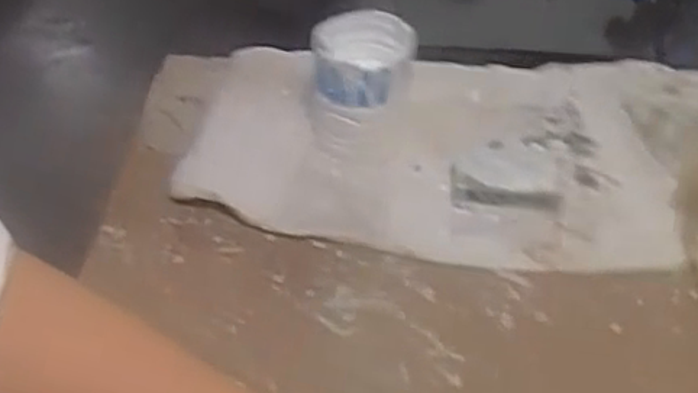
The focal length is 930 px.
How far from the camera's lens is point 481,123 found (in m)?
0.691

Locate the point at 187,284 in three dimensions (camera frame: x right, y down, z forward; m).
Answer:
(-0.102, 0.056, 0.584)

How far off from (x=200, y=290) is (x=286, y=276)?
0.055 m

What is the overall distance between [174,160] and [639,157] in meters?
0.327

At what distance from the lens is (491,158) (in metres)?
0.635

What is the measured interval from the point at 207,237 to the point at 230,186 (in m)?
0.043

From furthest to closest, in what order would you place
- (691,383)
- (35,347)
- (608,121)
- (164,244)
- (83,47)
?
(83,47) → (608,121) → (164,244) → (691,383) → (35,347)

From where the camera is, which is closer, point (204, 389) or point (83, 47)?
point (204, 389)

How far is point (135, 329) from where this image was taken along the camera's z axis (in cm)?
37.3

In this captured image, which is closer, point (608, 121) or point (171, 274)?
point (171, 274)

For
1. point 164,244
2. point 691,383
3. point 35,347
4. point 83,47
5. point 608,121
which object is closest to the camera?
point 35,347

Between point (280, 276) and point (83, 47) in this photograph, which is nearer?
point (280, 276)

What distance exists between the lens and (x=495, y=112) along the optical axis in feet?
2.313

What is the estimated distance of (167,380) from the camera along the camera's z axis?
36.6 cm

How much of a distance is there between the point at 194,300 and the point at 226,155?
13.1 cm

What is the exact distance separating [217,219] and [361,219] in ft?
0.315

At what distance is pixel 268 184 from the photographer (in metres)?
0.639

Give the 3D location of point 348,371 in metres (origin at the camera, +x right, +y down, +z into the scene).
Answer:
(-0.001, 0.101, 0.534)

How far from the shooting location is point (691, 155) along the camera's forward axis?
2.160 feet

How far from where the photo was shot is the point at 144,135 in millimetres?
698

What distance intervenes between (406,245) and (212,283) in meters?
0.127

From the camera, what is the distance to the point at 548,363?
544 millimetres

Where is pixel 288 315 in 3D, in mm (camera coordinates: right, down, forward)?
(-37, 73, 567)
